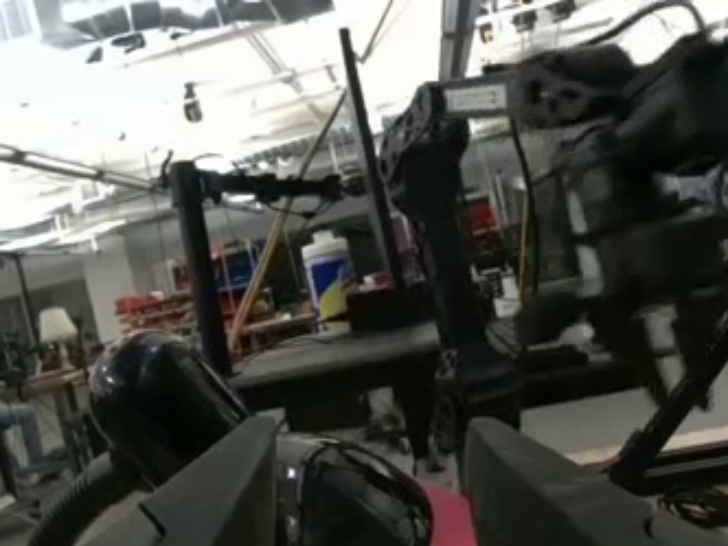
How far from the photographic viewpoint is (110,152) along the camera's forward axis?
16.992ft

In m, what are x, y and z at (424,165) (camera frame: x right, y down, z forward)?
(0.058, -0.105, 0.717)

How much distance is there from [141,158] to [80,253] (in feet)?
2.765

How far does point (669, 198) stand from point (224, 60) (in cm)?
478.9

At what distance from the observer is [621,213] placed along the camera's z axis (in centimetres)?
48.5

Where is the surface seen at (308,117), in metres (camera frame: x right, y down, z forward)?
(-0.421, -1.134, 5.285)

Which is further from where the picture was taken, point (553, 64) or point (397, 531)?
point (553, 64)

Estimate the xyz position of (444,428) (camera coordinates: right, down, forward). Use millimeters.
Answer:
(86, 171, 775)

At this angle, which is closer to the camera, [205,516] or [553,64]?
[205,516]

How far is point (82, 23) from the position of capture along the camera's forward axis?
3.820 meters

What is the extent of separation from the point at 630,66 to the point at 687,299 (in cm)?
15.8

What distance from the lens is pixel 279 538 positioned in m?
0.303

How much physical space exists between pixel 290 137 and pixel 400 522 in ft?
16.797

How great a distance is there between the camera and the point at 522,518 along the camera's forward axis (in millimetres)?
83

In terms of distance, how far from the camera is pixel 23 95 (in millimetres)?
4370

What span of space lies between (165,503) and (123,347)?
0.799 ft

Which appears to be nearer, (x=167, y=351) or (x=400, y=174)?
(x=167, y=351)

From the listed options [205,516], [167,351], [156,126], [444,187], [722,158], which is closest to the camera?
[205,516]

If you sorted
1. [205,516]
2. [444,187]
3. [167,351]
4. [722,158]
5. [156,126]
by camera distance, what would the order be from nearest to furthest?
1. [205,516]
2. [167,351]
3. [722,158]
4. [444,187]
5. [156,126]

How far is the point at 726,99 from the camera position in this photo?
17.36 inches

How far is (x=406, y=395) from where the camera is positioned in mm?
1205

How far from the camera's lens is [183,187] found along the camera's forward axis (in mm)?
1097

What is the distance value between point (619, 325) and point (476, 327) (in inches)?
9.56
